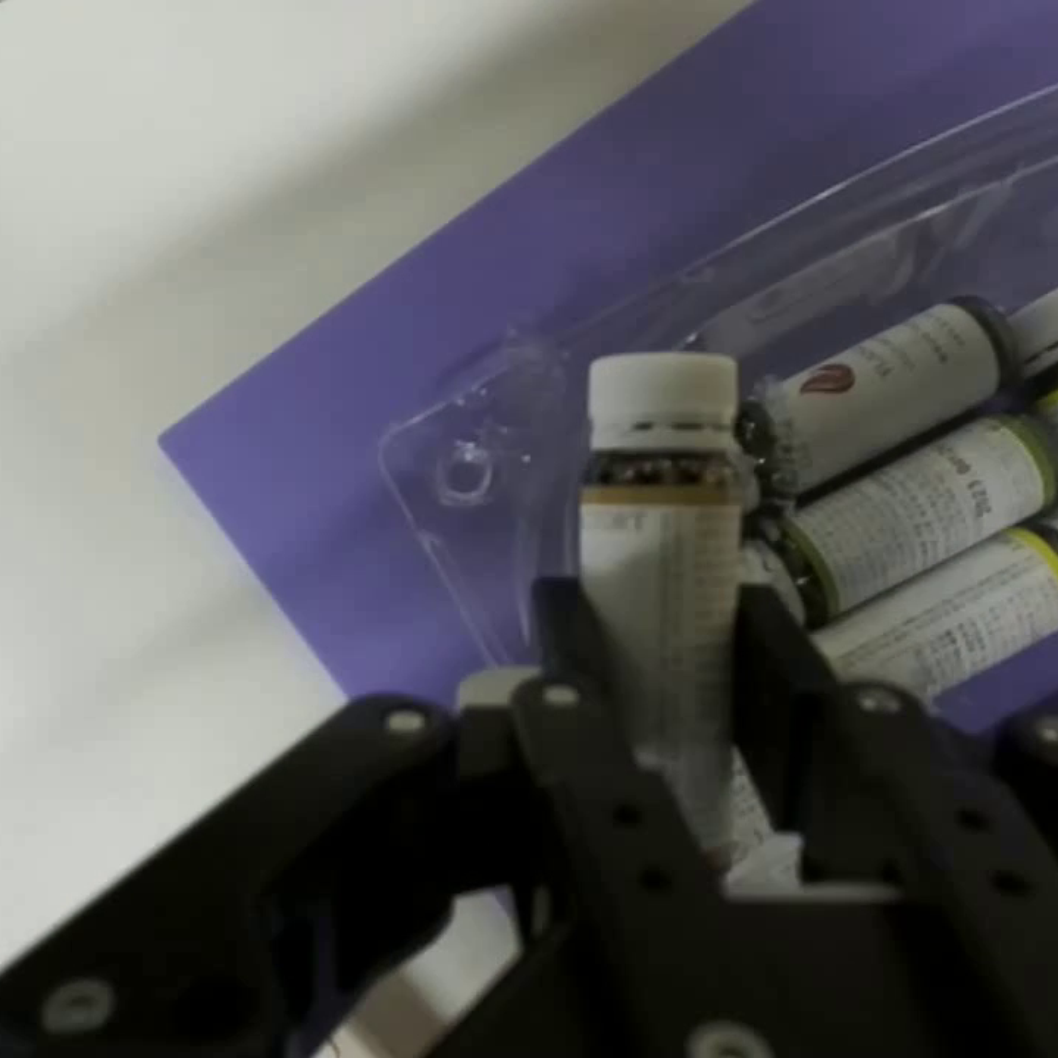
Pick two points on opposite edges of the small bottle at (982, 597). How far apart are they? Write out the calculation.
Actual span ≈ 2.3 cm
Endpoints: (960, 554), (1012, 654)
Apparent span = √((1012 − 960)² + (654 − 554)²) = 113 px
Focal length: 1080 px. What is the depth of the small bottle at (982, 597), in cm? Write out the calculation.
Distance from the camera = focal length × actual span / apparent span = 1080 × 2.3 / 113 = 22.0 cm
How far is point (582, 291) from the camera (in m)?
0.262
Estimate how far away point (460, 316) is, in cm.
26.1
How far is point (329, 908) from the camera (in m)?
0.102
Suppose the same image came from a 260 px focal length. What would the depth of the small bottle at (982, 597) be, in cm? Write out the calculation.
Distance from the camera = focal length × actual span / apparent span = 260 × 2.3 / 113 = 5.3 cm
